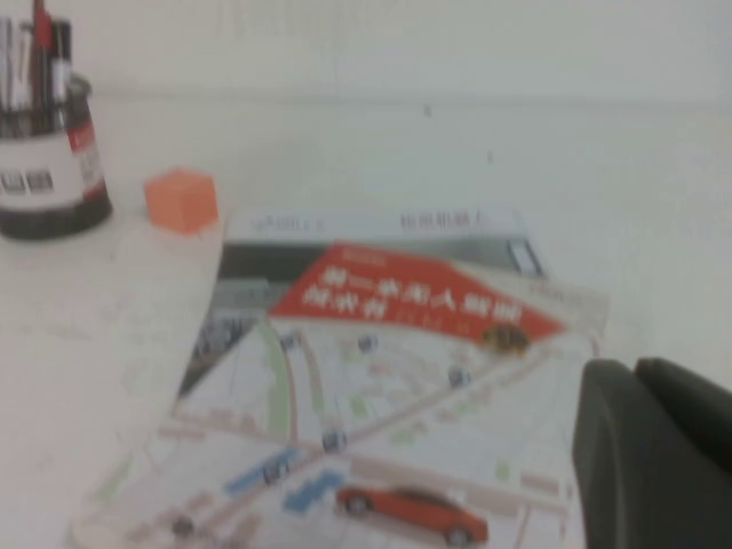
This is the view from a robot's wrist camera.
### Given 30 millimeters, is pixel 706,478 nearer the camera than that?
No

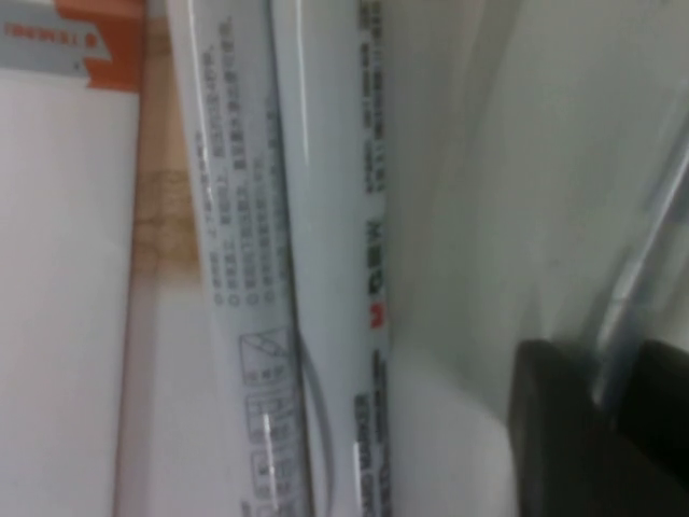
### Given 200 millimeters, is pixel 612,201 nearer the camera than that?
Yes

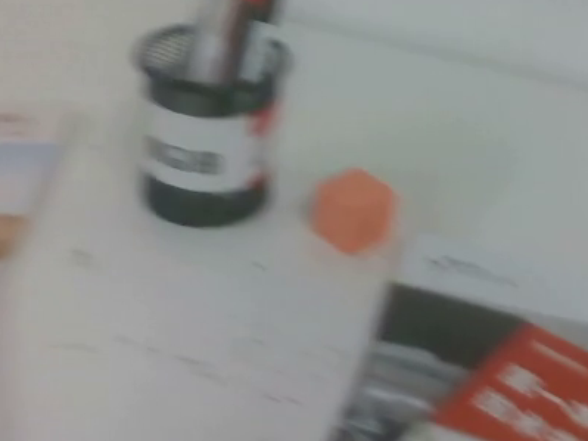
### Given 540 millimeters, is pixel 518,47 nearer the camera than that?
No

